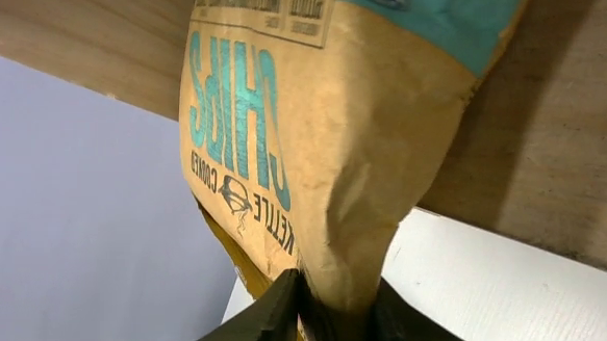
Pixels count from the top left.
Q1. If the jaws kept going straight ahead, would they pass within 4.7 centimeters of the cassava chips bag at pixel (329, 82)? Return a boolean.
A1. false

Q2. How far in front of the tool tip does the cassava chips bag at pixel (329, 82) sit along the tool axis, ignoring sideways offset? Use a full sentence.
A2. Only counting the approach direction, the cassava chips bag at pixel (329, 82) is forward of the fingertip plane by 1.1 centimeters.

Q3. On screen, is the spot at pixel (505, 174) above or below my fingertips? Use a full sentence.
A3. In the camera image, the spot at pixel (505, 174) is above the fingertips.

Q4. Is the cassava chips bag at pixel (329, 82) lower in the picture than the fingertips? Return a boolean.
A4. False.

